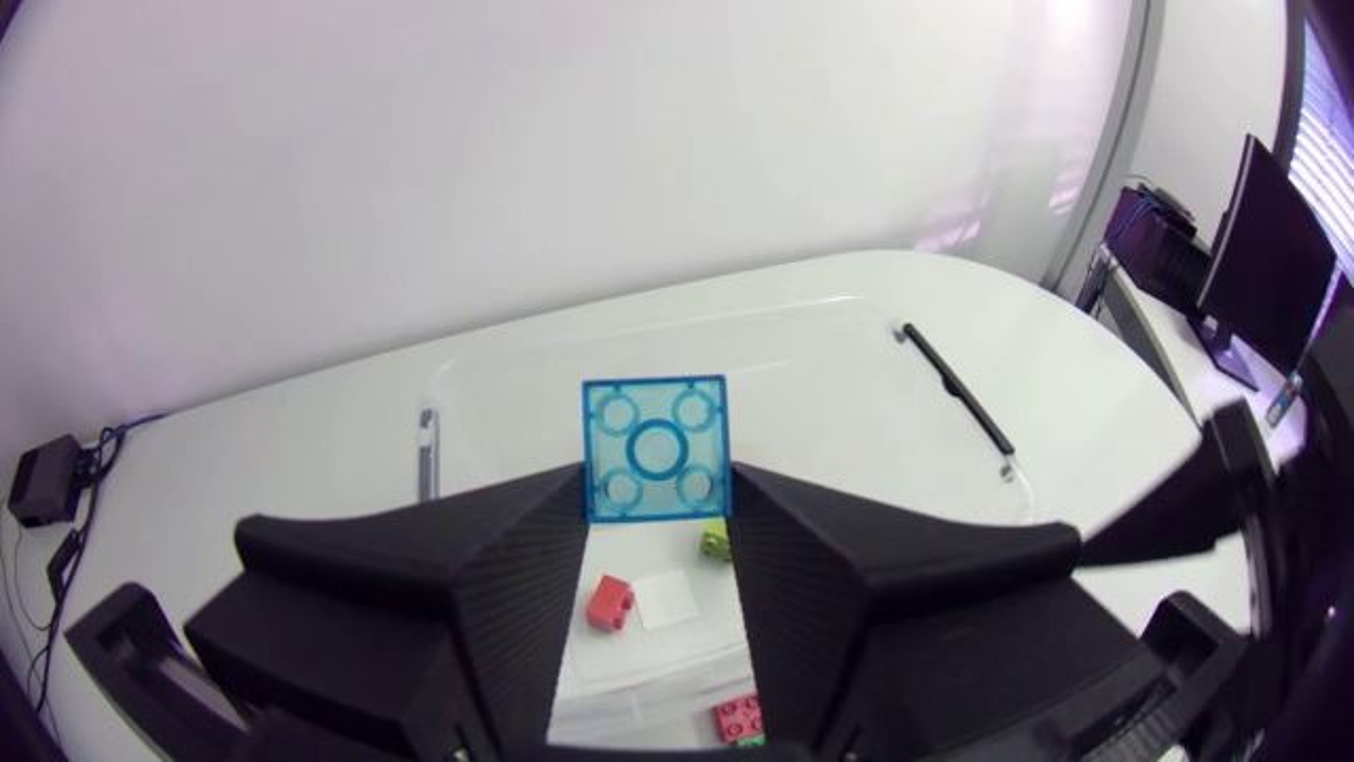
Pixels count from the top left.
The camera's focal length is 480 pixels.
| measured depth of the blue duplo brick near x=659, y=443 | 4.0 inches |
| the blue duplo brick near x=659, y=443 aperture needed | 1.2 inches |
